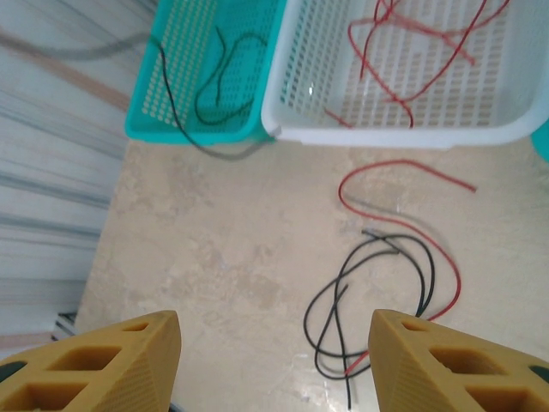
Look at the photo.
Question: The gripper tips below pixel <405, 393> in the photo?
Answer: no

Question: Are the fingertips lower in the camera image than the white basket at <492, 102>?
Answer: yes

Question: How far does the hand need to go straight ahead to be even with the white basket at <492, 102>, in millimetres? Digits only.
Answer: 291

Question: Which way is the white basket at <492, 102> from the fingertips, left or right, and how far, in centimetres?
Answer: right 22.4

